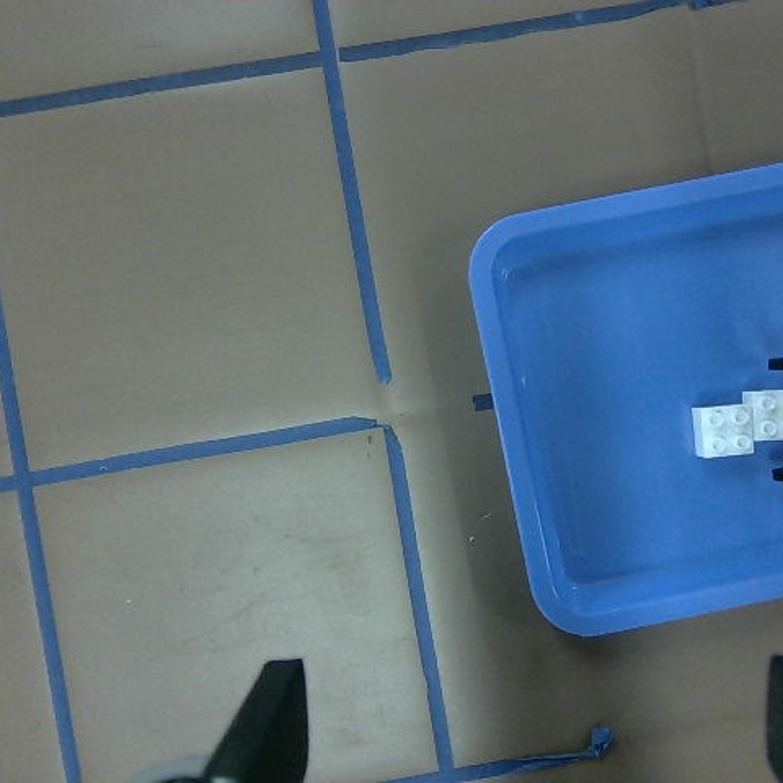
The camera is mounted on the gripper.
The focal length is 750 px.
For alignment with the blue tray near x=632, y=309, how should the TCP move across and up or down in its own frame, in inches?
right: 3.4 inches, up: 3.0 inches
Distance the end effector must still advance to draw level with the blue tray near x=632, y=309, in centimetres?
34.9 centimetres
